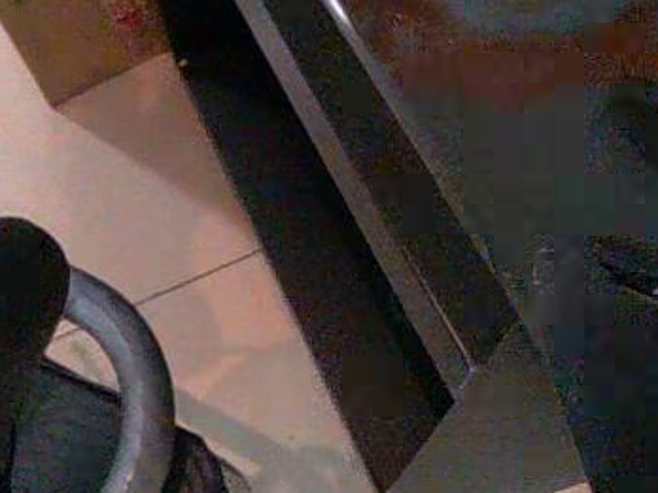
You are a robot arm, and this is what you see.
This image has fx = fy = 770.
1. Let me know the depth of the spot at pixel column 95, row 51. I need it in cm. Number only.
90.4
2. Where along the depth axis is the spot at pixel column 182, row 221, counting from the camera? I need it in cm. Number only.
86.2
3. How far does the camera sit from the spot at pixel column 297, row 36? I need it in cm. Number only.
32.4
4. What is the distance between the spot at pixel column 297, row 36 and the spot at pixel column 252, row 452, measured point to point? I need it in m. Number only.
0.528
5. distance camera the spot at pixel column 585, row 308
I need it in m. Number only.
0.095
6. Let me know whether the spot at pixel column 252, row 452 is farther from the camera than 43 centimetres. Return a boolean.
True
